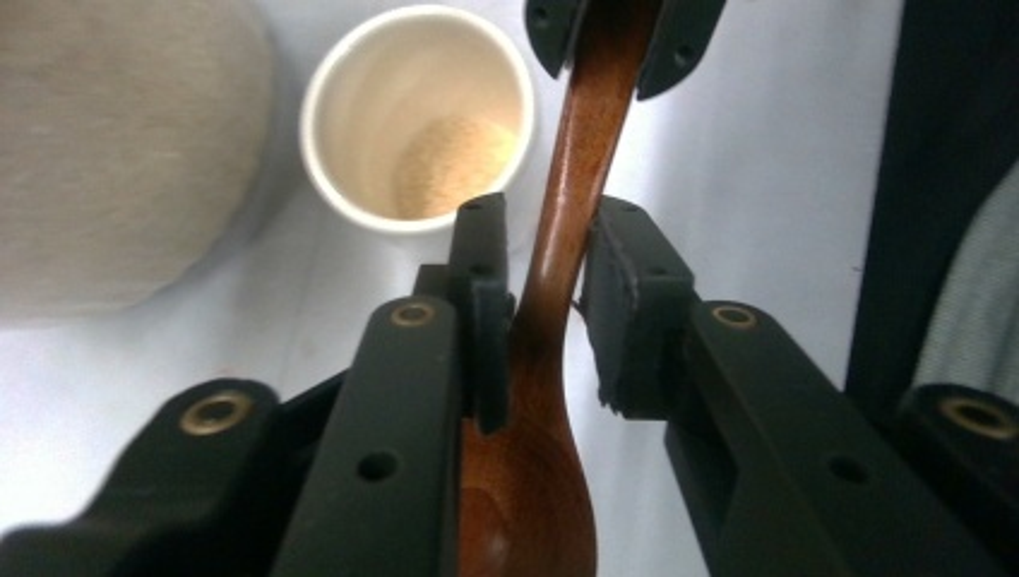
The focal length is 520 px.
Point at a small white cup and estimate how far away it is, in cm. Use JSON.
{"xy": [419, 99], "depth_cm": 17.4}
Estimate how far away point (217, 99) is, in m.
0.162
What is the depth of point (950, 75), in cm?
24.8
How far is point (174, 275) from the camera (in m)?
0.192
